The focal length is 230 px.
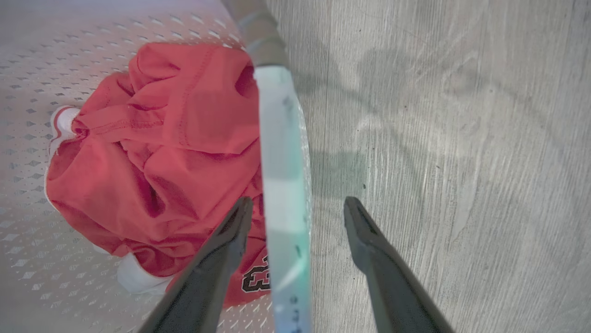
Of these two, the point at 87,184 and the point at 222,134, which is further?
the point at 87,184

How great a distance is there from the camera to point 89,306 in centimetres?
19.5

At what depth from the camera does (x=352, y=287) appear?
23.8cm

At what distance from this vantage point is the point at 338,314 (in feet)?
0.809

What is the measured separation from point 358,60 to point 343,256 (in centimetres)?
19.1

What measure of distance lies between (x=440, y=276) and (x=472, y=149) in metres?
0.124

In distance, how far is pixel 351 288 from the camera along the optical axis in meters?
0.238

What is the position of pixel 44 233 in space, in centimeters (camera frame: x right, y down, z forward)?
(-25.0, 6.9, 21.4)

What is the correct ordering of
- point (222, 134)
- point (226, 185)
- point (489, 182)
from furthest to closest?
1. point (489, 182)
2. point (226, 185)
3. point (222, 134)

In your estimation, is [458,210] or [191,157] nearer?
[191,157]

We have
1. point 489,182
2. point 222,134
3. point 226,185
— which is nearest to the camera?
point 222,134

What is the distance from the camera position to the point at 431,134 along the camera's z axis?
201 mm

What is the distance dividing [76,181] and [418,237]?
1.048 feet

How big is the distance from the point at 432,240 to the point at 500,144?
10.3cm

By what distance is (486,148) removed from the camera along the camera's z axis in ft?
0.633

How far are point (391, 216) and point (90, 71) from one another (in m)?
0.290

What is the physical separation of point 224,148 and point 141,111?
75mm

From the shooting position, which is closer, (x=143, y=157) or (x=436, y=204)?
(x=143, y=157)

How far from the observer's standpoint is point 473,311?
0.214 meters

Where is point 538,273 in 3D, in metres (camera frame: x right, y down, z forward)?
(0.226, 0.101, 0.197)

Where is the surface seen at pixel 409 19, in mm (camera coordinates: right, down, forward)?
(99, -124, 190)

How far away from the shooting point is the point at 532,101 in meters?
0.180

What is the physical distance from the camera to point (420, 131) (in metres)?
0.202
